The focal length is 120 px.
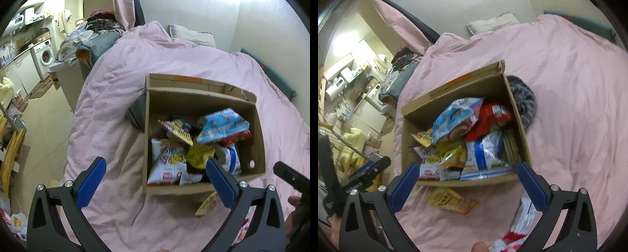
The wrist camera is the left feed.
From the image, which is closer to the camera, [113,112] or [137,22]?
[113,112]

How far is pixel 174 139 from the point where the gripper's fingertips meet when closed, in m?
0.114

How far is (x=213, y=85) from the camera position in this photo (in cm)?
38.4

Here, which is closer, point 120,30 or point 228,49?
point 120,30

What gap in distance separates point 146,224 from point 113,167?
0.152m

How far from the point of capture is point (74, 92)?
687mm

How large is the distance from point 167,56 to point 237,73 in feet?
1.732

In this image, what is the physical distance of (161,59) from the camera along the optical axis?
0.635m

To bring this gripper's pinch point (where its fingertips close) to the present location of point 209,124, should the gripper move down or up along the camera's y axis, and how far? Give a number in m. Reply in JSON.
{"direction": "up", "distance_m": 0.034}

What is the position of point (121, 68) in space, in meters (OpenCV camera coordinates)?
(-0.139, -0.225, 0.432)

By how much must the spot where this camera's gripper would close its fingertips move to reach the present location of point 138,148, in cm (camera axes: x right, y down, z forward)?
(-4.4, 2.6, 16.2)

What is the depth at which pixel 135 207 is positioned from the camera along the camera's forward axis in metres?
0.200

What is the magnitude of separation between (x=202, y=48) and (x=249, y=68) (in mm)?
466

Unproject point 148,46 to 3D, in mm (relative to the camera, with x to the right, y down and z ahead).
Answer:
(-49, -526, 680)

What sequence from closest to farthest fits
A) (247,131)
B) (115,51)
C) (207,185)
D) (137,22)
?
(207,185), (247,131), (115,51), (137,22)

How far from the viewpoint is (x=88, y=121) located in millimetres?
312

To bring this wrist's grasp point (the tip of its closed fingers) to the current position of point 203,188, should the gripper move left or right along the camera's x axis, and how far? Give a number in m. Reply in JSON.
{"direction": "right", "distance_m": 0.082}

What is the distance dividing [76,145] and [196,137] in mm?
298

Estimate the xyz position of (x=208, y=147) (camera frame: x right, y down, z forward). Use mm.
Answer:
(112, 50, 232)

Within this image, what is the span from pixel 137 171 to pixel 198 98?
210 mm

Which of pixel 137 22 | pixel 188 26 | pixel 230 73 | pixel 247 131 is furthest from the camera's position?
pixel 188 26

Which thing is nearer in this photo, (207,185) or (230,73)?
(207,185)

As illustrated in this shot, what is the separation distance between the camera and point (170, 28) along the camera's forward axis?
1.113 metres

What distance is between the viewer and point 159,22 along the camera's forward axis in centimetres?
108.0

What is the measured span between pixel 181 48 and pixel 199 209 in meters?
1.012

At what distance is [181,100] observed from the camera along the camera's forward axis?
24.4 centimetres

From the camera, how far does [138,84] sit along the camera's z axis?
0.430 metres
